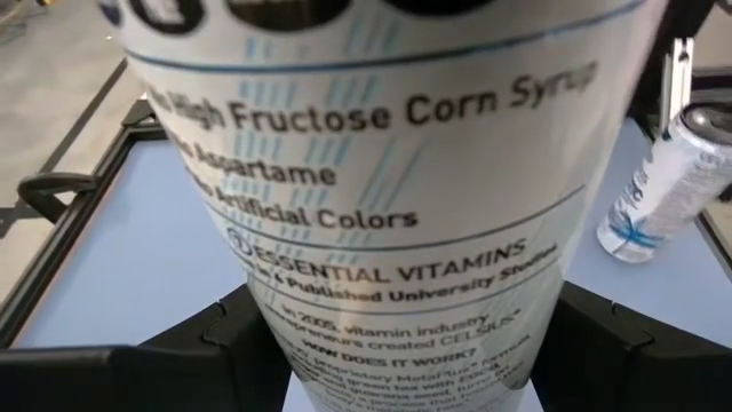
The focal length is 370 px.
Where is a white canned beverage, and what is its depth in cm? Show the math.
Location: (682, 176)
Edge pixels: (644, 160), (703, 206)
Size in pixels = √((703 − 644)² + (206 − 160)²) = 75 px
True size ≈ 6.0 cm
Depth = focal length × true size / size in pixels = 370 × 6.0 / 75 = 29.6 cm
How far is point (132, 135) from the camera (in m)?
0.570
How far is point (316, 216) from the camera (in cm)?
4.1
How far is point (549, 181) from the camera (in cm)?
4.1
